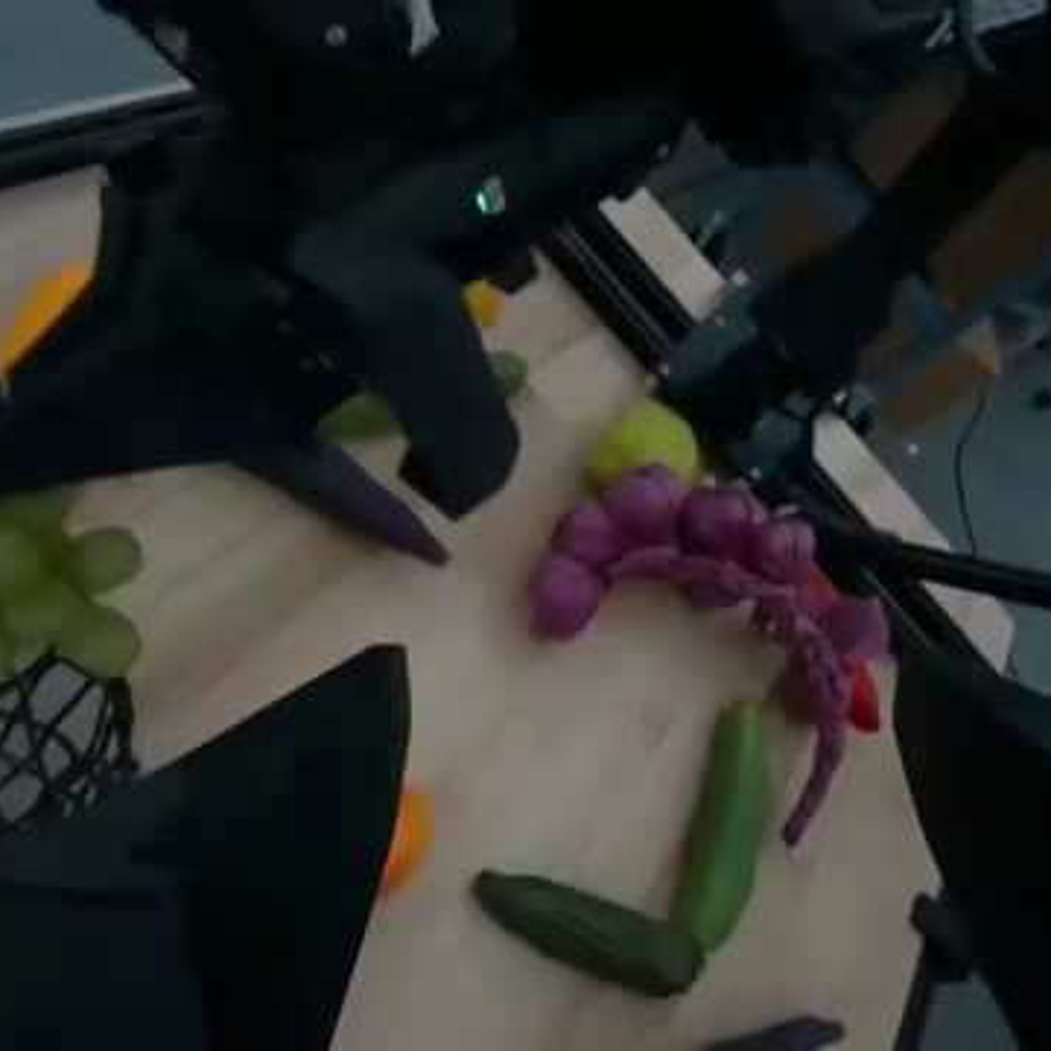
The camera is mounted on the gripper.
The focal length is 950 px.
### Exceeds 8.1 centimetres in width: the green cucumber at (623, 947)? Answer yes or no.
no

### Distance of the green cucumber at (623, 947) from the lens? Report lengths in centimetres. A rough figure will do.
approx. 49 centimetres

